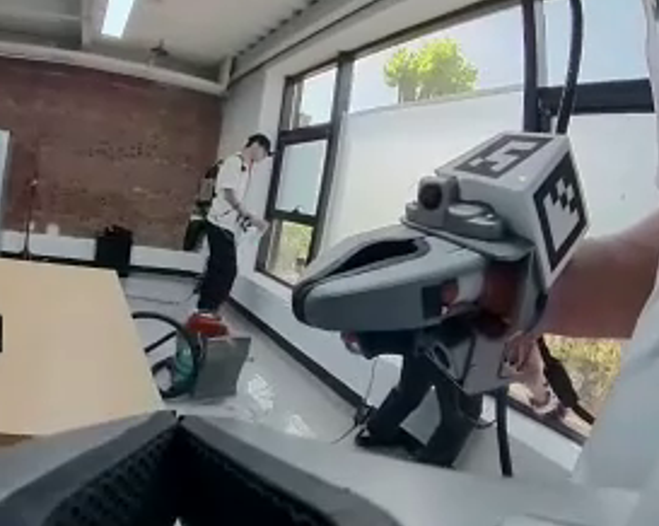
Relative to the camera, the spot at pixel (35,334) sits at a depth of 0.577 meters.
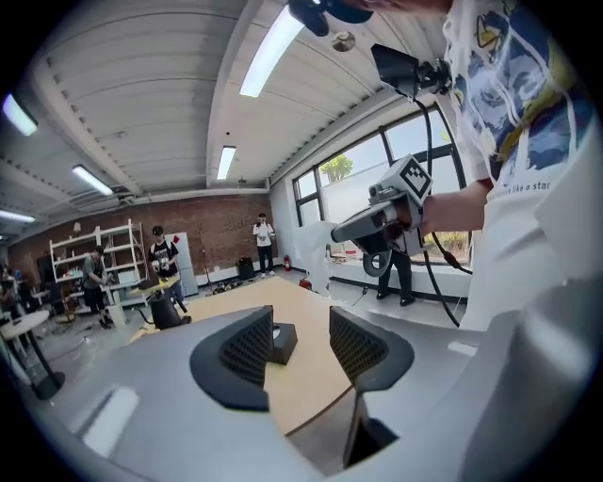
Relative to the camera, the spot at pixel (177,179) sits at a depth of 2.668 meters.
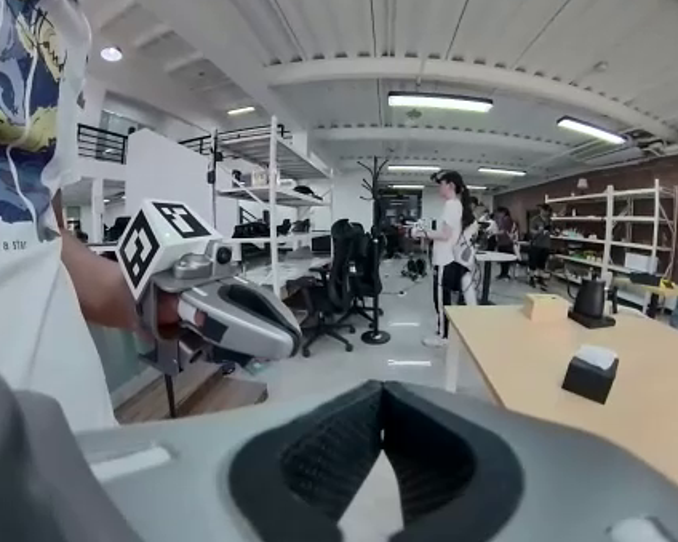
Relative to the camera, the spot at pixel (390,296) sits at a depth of 3.628 meters.
